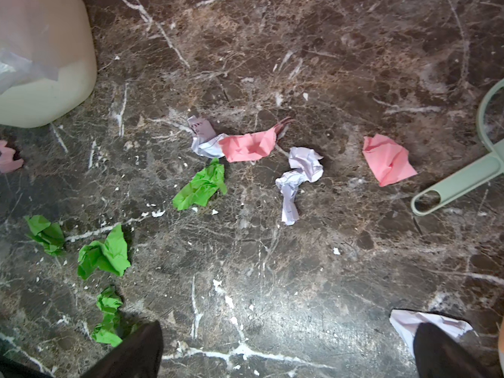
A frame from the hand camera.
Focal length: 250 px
Which way does the looped mint handle travel if it's shoved outward, away from the photo's middle, left or right? Format: JSON
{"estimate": "right"}
Should a planner that only sees the right half of the picture be able to grasp the looped mint handle? Format: JSON
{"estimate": "yes"}
